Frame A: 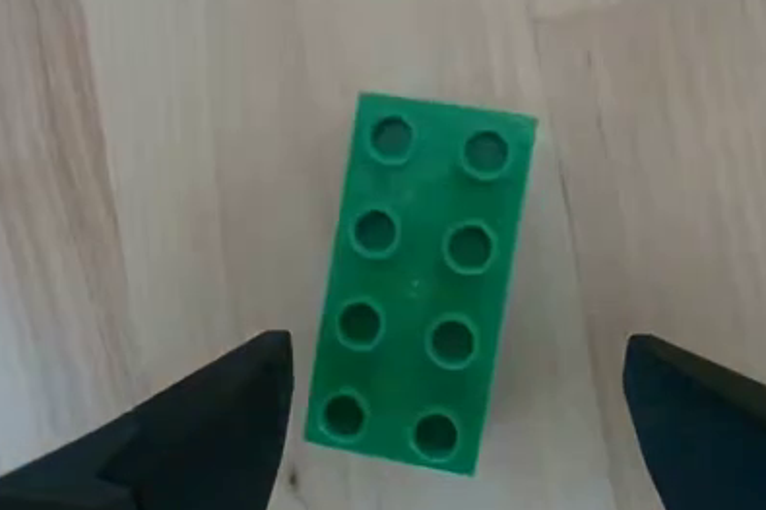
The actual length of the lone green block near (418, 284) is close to 6.1 cm.
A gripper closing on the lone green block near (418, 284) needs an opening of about 3.0 cm.
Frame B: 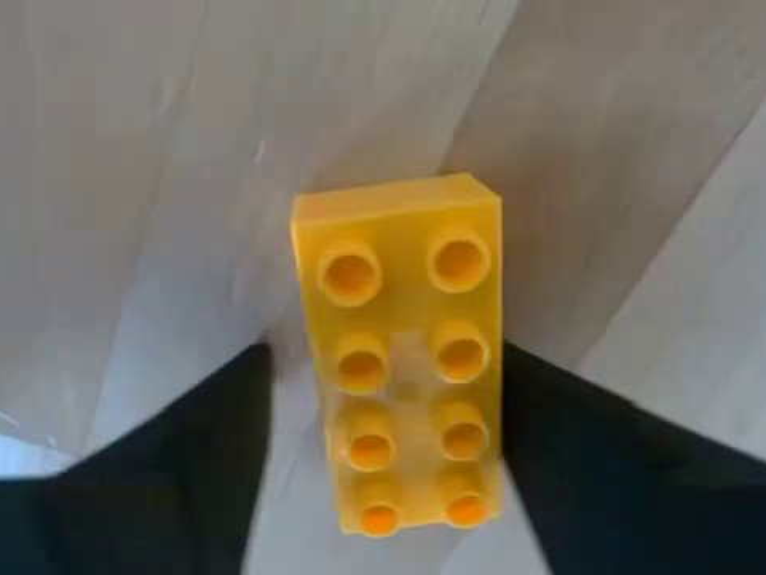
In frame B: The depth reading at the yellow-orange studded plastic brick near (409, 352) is 8.4 cm.
